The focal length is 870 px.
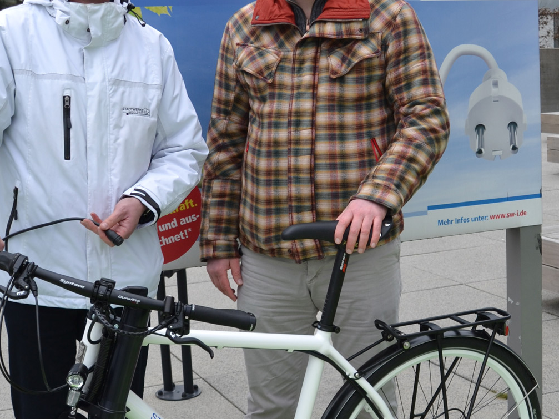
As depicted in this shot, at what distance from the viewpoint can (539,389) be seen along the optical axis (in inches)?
140

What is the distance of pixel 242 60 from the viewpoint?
2.75m

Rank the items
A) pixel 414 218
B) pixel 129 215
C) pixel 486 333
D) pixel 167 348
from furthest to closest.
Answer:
pixel 167 348, pixel 414 218, pixel 486 333, pixel 129 215

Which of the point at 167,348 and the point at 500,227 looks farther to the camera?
the point at 167,348

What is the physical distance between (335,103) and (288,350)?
2.50 feet

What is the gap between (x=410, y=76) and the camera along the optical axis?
266 centimetres

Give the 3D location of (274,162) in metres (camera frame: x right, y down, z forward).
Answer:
(-0.02, -0.15, 2.74)

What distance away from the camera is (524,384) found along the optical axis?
2.93m

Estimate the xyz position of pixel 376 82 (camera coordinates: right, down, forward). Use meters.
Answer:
(0.30, -0.39, 2.69)

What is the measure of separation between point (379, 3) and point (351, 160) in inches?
19.7

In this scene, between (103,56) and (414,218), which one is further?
(414,218)

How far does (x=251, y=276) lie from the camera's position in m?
2.90

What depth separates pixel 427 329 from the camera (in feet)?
8.98

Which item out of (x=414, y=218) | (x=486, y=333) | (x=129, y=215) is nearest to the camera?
(x=129, y=215)

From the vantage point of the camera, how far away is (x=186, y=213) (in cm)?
331

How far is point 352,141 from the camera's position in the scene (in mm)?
2707

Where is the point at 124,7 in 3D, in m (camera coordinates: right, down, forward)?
(-0.42, -0.55, 2.42)

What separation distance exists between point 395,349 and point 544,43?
73.9 ft

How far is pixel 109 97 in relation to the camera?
7.81 feet

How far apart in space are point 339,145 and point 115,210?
2.44 ft

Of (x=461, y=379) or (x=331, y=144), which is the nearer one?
(x=331, y=144)

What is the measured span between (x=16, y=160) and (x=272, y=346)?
846mm

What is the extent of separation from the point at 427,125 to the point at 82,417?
1283 mm
